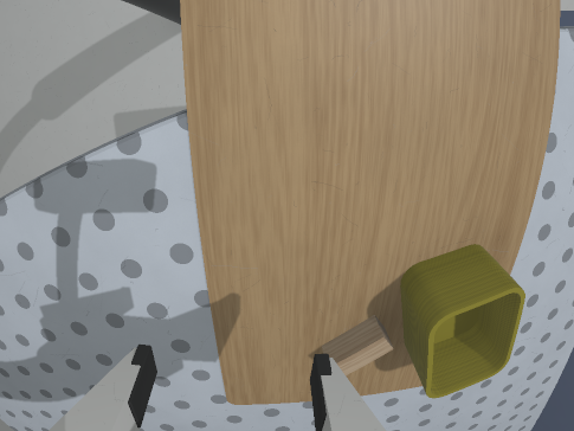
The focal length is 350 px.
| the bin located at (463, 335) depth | 0.250 m |
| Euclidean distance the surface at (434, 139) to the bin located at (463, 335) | 0.168 m |
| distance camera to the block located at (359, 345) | 0.222 m |
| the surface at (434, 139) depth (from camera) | 0.182 m |
